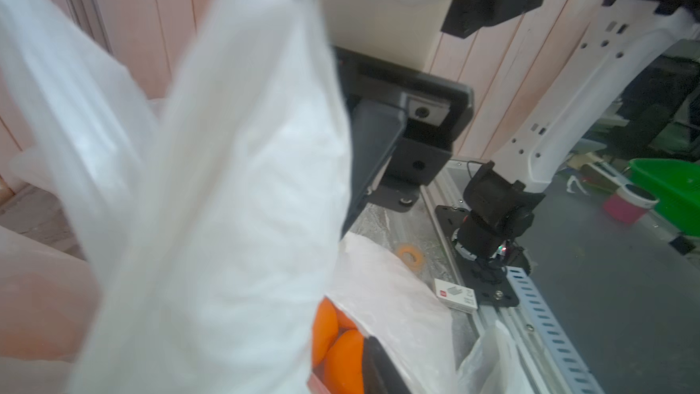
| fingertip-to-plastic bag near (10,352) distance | 25.0 cm |
